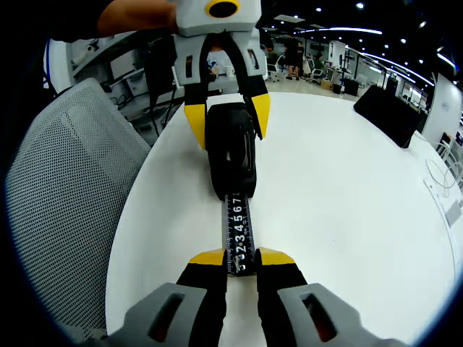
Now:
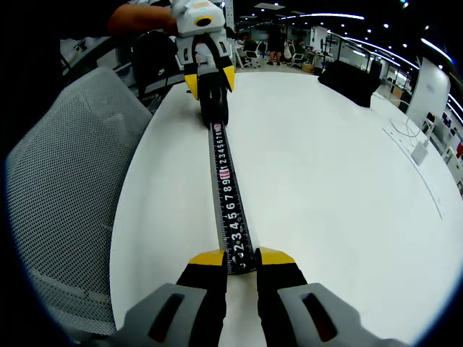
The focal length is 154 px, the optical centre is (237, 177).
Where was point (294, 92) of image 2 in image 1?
[333, 129]
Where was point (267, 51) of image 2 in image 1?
[286, 65]
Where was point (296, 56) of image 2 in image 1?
[316, 71]
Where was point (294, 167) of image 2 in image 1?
[338, 282]
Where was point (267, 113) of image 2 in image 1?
[306, 171]
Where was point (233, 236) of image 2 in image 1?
moved
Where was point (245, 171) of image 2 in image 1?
hidden
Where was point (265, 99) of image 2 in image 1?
[300, 140]
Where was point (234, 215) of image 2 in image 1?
moved
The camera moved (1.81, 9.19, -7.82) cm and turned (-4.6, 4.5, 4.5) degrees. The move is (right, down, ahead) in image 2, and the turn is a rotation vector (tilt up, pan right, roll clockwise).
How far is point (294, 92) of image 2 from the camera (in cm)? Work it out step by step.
Match in image 1: (333, 129)
Lens distortion: too large to triangulate
Depth by eye: about 35.3 cm
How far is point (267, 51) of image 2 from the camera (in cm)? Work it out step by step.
Match in image 1: (286, 65)
Lens distortion: too large to triangulate
Depth by eye: about 345.6 cm
